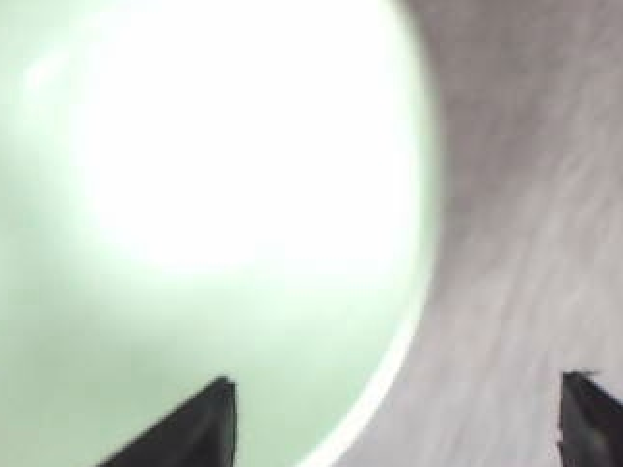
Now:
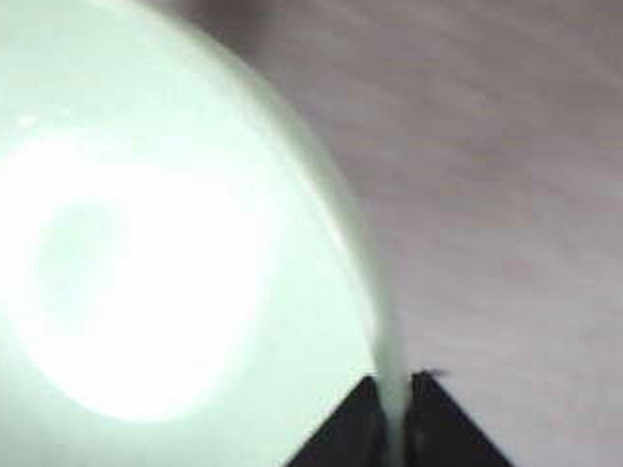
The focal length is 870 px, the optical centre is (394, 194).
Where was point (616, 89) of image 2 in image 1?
out of view
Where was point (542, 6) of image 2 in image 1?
out of view
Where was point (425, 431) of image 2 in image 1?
on the gripper
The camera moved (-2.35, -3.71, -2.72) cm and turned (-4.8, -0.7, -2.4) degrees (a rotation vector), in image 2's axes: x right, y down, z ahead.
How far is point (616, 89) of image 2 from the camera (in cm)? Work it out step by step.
Match in image 1: out of view, so can't triangulate
Depth ≈ 22.3 cm
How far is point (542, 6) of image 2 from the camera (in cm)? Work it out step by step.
Match in image 1: out of view, so can't triangulate
Depth ≈ 22.4 cm
